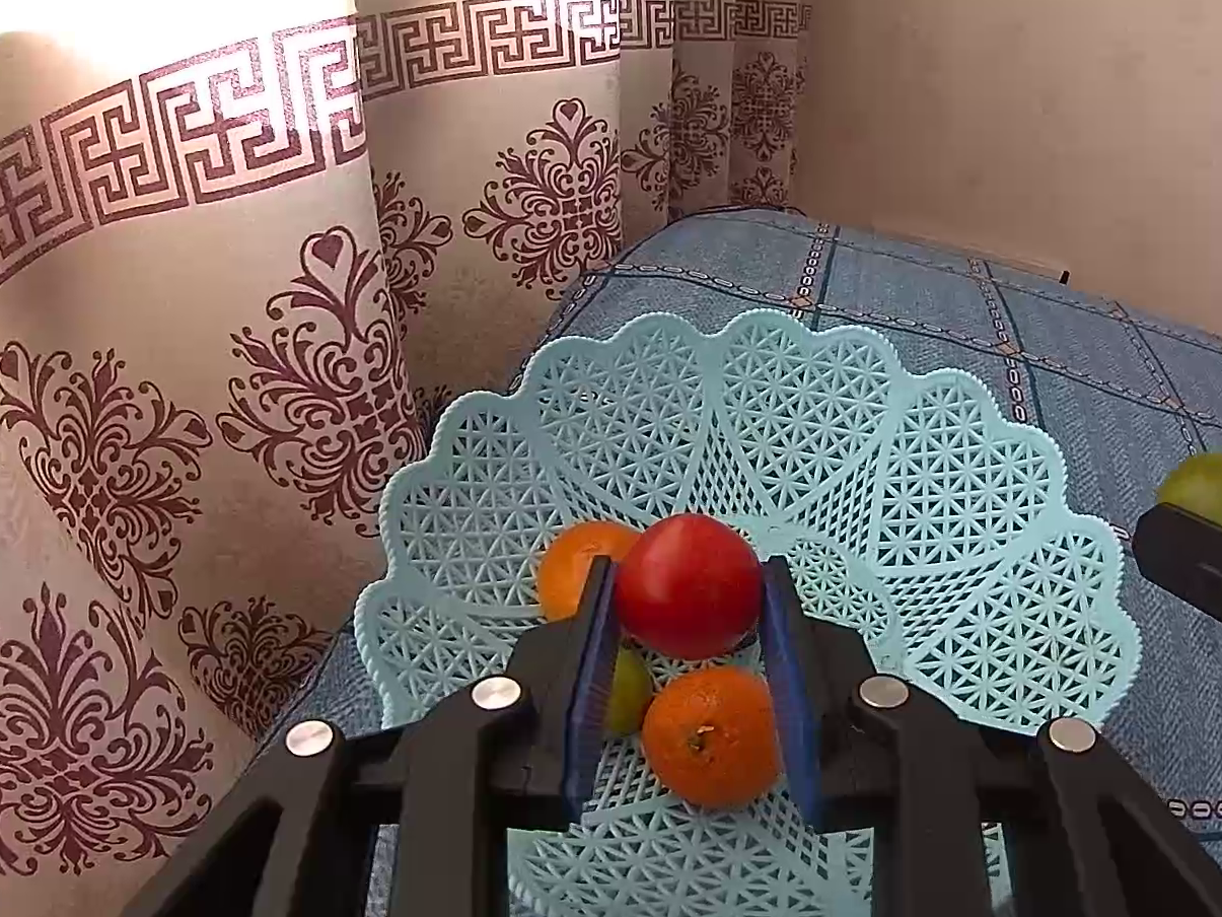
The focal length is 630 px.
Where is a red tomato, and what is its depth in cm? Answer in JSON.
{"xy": [689, 586], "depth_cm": 10.7}
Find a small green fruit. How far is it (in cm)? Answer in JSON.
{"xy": [1218, 485], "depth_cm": 10.4}
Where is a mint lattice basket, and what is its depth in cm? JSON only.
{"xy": [920, 517], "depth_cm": 21.6}
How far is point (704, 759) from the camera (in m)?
0.135
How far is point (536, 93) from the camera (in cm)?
32.5
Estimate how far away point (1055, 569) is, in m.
0.170
